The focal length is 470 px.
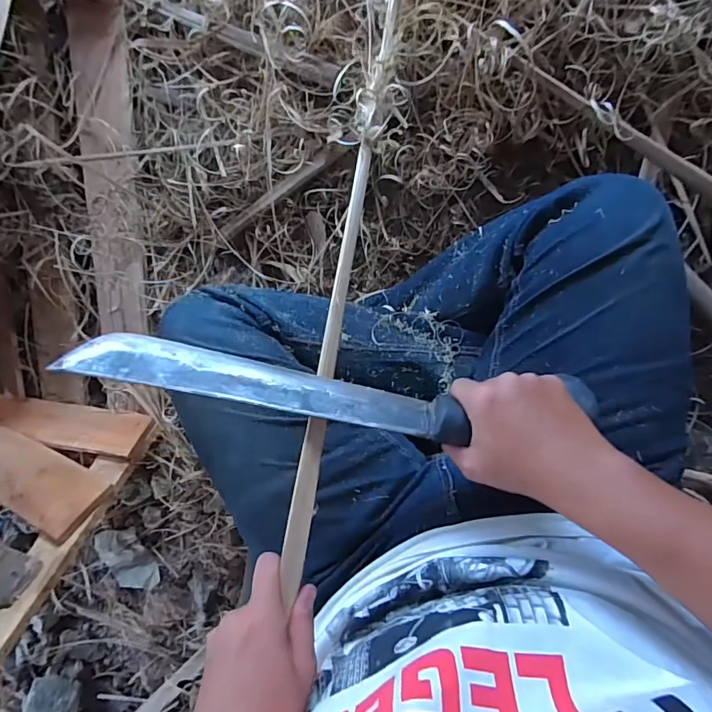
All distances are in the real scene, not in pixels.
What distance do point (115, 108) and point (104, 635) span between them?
79.4 centimetres

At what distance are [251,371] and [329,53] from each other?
42.5 centimetres

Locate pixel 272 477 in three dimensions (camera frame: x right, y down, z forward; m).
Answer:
(-0.079, 0.115, 0.449)

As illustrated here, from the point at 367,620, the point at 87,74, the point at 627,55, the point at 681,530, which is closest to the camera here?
the point at 681,530

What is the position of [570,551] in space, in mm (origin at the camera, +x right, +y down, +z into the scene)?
(167, 151, 366)

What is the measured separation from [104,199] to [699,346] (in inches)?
31.19

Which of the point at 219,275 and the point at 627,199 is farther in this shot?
the point at 219,275

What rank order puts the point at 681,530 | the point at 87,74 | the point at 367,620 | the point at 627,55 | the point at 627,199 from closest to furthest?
the point at 681,530 < the point at 367,620 < the point at 627,199 < the point at 627,55 < the point at 87,74

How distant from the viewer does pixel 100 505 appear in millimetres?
571

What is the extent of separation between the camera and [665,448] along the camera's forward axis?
40.6cm

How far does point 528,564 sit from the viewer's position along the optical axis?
34.2cm

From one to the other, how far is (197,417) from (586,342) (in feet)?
1.206

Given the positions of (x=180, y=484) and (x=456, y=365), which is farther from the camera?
(x=180, y=484)

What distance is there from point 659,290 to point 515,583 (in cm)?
28.4

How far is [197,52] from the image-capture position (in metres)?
0.626

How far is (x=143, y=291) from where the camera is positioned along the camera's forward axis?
25.64 inches

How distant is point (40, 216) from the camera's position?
0.662 metres

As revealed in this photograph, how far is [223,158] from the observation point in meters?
0.634

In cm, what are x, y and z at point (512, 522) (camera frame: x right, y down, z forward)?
(13.0, 13.8, 39.2)

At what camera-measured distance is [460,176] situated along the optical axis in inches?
23.13

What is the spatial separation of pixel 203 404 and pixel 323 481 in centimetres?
13.4

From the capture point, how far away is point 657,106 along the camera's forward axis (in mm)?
529

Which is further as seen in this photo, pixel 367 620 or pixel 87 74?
pixel 87 74
